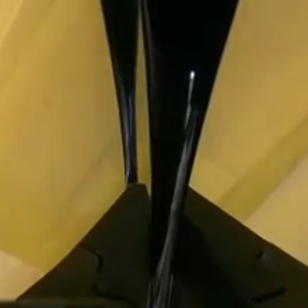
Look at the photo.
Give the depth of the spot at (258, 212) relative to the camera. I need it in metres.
0.18 metres
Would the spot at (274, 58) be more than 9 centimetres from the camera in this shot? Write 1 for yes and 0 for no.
1
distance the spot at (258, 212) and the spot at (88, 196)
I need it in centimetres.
6 centimetres
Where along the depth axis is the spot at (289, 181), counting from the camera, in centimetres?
17 centimetres
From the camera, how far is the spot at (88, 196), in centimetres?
18 centimetres
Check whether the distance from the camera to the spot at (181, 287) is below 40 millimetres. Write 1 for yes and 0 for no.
0
